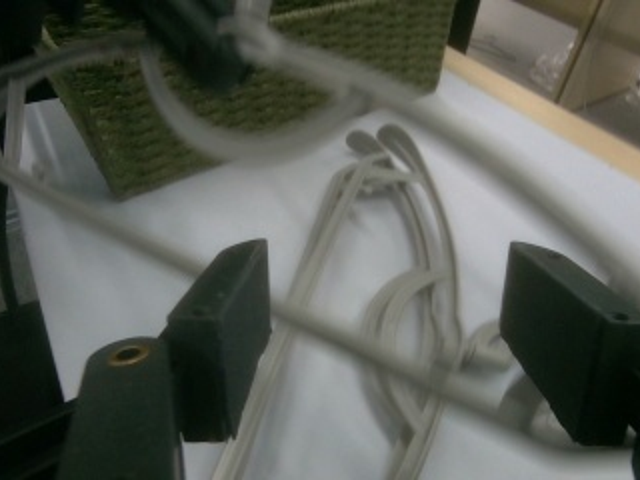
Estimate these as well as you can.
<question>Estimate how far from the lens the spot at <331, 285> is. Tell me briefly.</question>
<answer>Somewhere near 317 mm.</answer>
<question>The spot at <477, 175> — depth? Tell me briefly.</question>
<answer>406 mm or so.</answer>
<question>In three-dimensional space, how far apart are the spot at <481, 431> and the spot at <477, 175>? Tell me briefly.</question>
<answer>That's roughly 242 mm.</answer>
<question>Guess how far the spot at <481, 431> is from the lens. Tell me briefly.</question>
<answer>The spot at <481, 431> sits about 245 mm away.</answer>
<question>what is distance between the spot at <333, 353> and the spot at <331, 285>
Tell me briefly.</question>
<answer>Around 55 mm.</answer>
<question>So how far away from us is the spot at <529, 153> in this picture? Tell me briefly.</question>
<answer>It's roughly 433 mm from the lens.</answer>
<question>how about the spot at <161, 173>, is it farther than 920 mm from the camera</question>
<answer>Nope</answer>
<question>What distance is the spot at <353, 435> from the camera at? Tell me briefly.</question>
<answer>245 mm.</answer>
